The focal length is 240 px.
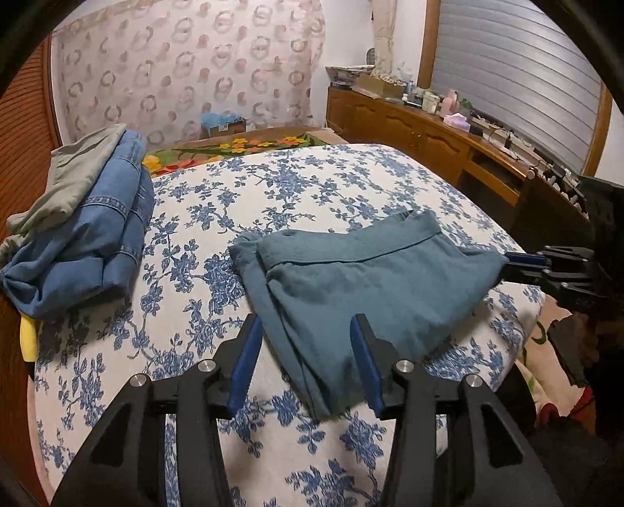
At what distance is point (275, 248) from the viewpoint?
0.187 metres

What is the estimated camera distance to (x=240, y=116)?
1676 millimetres

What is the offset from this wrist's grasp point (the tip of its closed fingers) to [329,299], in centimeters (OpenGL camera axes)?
(1.6, 1.0, -2.9)

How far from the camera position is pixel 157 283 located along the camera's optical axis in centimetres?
20.2

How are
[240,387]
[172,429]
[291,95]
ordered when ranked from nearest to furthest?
1. [240,387]
2. [172,429]
3. [291,95]

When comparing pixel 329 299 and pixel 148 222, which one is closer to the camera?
pixel 329 299

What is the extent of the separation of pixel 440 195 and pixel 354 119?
1761 mm

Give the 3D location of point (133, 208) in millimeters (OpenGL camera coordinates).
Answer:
(-198, 62, -221)

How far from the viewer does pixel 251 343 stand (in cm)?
9.6

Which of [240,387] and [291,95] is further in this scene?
[291,95]

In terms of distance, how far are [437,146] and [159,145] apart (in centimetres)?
205.1

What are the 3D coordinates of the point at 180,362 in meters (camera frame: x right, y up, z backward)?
(-0.095, -0.076, -0.154)

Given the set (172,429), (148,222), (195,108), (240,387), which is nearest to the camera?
(240,387)

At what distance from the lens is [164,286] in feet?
0.656

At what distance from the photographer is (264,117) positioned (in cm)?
180.3

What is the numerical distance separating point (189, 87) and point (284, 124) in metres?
0.928

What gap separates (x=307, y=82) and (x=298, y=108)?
267mm

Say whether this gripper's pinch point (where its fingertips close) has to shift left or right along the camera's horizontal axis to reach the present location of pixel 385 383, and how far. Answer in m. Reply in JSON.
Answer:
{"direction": "right", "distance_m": 0.026}

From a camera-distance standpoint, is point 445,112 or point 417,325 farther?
point 445,112

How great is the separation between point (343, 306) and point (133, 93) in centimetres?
213.1

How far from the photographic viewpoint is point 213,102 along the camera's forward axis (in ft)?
5.048

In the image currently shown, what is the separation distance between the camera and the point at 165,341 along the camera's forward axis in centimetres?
16.4

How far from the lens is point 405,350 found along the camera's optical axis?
0.467ft

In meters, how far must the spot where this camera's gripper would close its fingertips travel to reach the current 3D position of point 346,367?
0.039

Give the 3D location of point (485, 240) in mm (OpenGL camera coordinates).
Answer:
(269, 33, -287)

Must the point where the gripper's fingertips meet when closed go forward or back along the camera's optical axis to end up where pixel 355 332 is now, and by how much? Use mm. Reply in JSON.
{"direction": "back", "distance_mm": 27}

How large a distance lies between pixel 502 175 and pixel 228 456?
1.504 m
